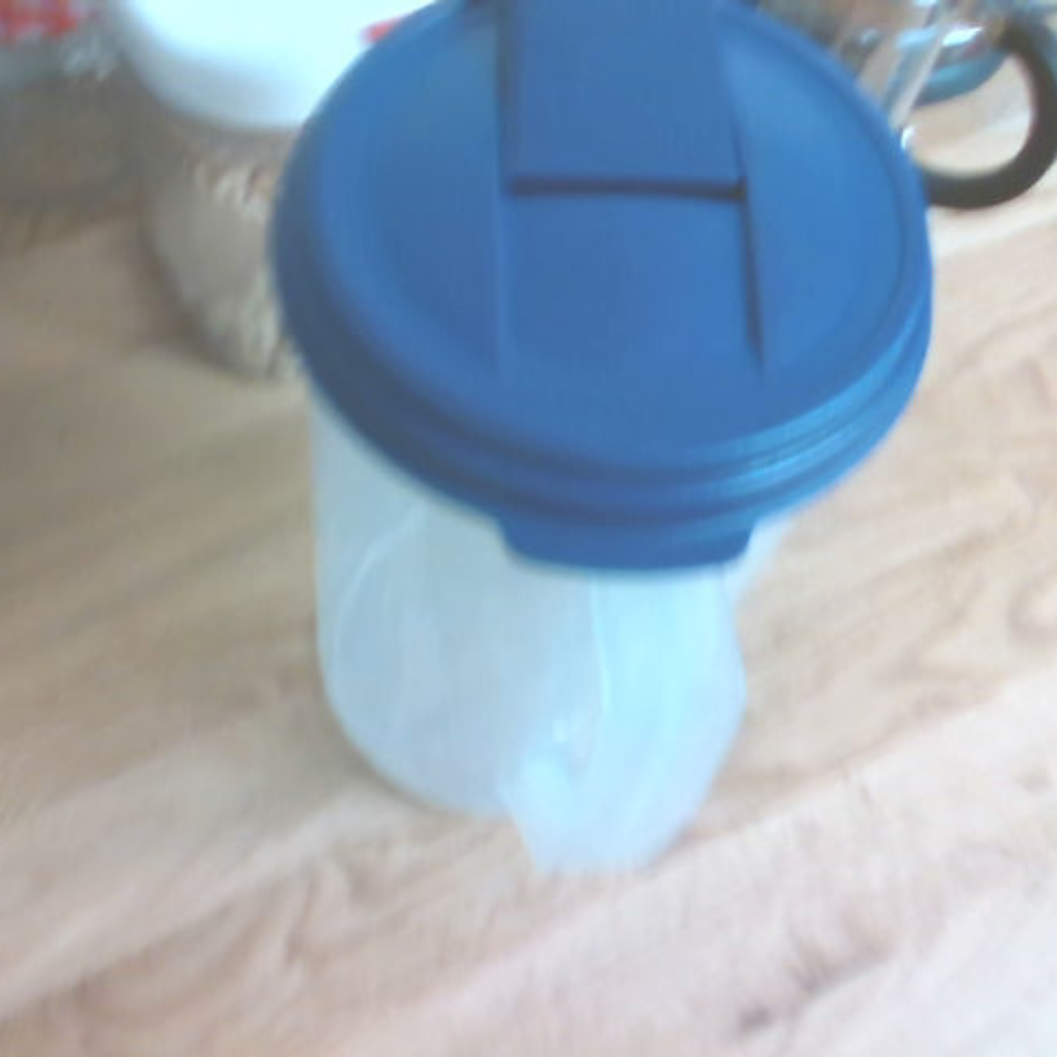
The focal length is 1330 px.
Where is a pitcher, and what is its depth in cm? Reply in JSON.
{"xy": [556, 663], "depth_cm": 32.5}
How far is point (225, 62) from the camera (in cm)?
36.9
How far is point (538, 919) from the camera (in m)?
0.407
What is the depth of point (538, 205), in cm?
25.7
